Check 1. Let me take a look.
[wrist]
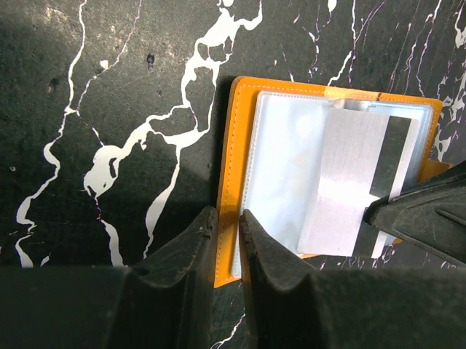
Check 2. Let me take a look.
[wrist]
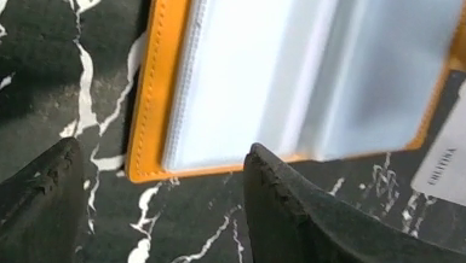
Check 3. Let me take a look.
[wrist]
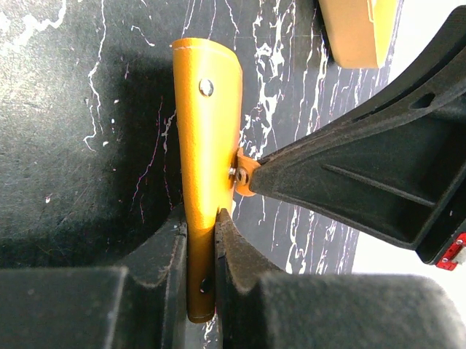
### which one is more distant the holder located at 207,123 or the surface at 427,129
Of the holder located at 207,123 and the surface at 427,129, the camera is farther from the surface at 427,129.

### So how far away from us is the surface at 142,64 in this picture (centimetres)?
The surface at 142,64 has a depth from the camera of 12.6 centimetres.

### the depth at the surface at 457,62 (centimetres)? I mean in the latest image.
Measured from the camera, the surface at 457,62 is 12.7 centimetres away.

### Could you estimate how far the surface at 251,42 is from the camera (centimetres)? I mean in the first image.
The scene depth at the surface at 251,42 is 13.6 centimetres.

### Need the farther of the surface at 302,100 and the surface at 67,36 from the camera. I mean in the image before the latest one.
Out of the surface at 302,100 and the surface at 67,36, the one further from the camera is the surface at 302,100.

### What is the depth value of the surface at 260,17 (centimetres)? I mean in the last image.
The camera sees the surface at 260,17 at a depth of 20.0 centimetres.

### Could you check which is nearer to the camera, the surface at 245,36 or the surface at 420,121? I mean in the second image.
Of the surface at 245,36 and the surface at 420,121, the lower depth value goes to the surface at 245,36.

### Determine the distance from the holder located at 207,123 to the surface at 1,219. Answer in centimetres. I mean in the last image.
Going straight from the holder located at 207,123 to the surface at 1,219 covers 7.2 centimetres.

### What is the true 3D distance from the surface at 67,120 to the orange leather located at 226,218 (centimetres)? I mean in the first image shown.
The estimated distance from the orange leather located at 226,218 to the surface at 67,120 is 7.9 centimetres.

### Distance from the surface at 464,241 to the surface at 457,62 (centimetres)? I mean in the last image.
The surface at 457,62 and the surface at 464,241 sit about 7.1 centimetres from each other.

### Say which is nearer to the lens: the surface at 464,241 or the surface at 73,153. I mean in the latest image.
Between the surface at 464,241 and the surface at 73,153, the one more in the foreground is the surface at 73,153.

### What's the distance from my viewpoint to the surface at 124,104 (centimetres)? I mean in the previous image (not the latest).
The z-distance from the camera to the surface at 124,104 is 17.3 centimetres.

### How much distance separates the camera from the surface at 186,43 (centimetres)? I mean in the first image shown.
The distance between the lens and the surface at 186,43 is 12.1 centimetres.

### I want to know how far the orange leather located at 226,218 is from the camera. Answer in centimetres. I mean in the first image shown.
The orange leather located at 226,218 lies at roughly 15.0 centimetres from the camera.

